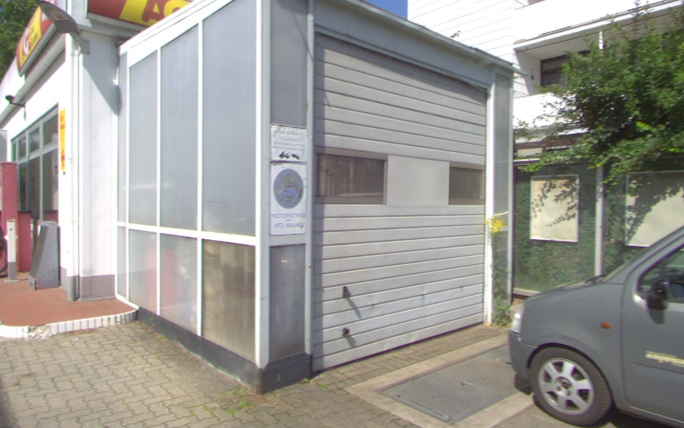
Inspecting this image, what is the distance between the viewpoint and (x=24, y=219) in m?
8.37

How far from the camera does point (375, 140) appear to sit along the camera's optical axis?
15.0ft

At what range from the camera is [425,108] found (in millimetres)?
5134

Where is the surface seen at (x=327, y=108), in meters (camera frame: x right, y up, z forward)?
(-0.14, 0.93, 4.10)

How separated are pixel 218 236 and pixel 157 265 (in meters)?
1.63

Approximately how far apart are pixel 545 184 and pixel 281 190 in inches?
171

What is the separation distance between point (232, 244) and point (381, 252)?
1.58 m

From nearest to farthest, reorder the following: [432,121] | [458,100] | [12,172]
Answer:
[432,121] < [458,100] < [12,172]

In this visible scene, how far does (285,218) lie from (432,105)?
7.93 feet

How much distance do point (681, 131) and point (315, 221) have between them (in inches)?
164

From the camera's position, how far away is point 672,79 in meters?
5.24

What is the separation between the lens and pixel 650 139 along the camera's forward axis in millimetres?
5308

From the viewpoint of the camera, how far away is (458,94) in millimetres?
5595

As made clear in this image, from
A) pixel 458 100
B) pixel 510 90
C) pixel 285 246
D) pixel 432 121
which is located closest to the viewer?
pixel 285 246

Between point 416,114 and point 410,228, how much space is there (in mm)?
1218

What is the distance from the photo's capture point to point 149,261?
5.40 meters

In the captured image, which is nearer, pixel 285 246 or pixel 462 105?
pixel 285 246

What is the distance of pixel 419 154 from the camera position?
16.8 ft

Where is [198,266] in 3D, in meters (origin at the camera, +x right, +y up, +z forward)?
(-1.40, -0.50, 4.34)

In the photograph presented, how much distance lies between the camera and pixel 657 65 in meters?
5.04

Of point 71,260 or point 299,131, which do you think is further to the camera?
point 71,260

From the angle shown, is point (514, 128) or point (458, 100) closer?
point (458, 100)

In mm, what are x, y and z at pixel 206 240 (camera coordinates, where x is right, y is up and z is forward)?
(-1319, -247, 4325)
